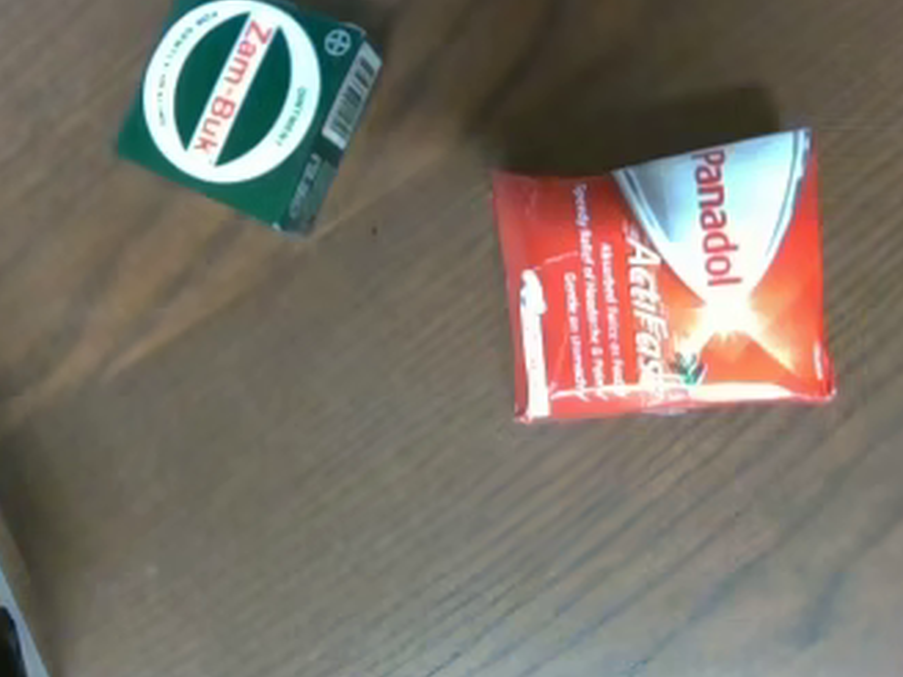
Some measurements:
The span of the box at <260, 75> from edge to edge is 6.4 cm.
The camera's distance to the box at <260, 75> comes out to 26.2 cm.
